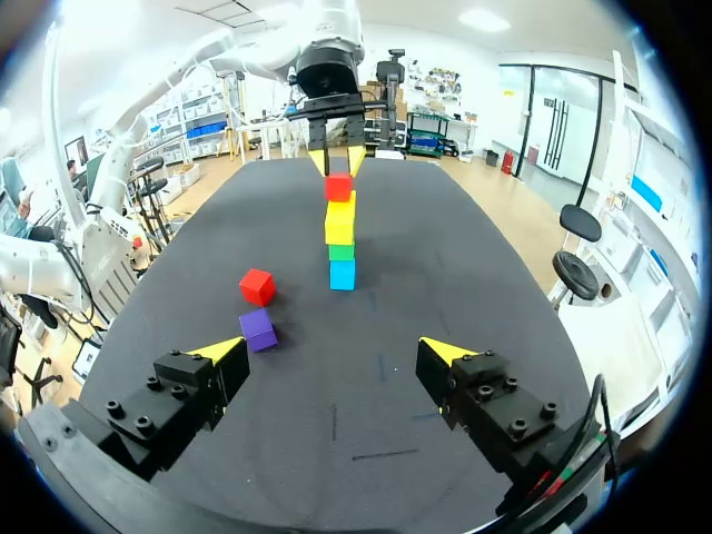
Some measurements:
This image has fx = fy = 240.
<question>Could you figure out which of the point at <336, 140> and the loose red cube at <257, 285> is farther away?
A: the point at <336, 140> B: the loose red cube at <257, 285></question>
<answer>A</answer>
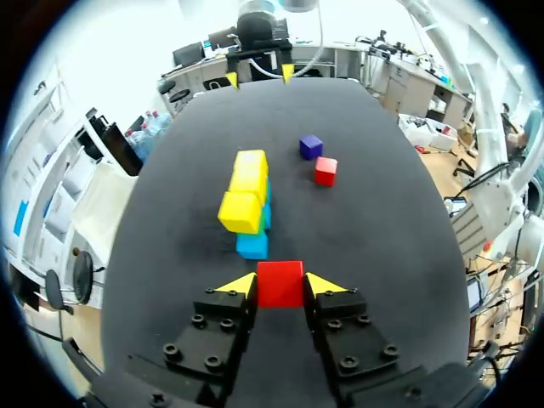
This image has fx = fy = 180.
<question>Could you figure out which of the point at <375, 308> and the red cube at <280, 283> is farther away?
A: the red cube at <280, 283> B: the point at <375, 308></question>
<answer>B</answer>
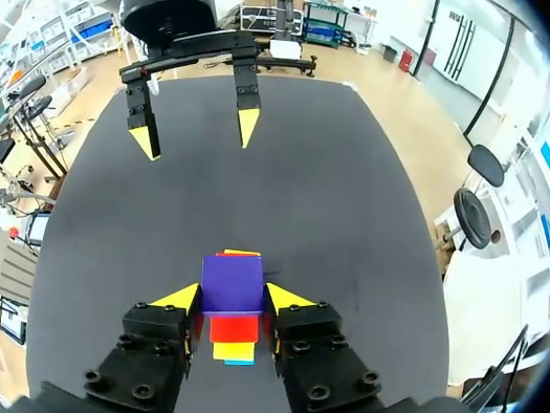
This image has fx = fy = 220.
<question>Could you figure out which of the point at <355, 174> and the purple cube at <232, 282> is farther away?
A: the point at <355, 174> B: the purple cube at <232, 282></question>
<answer>A</answer>
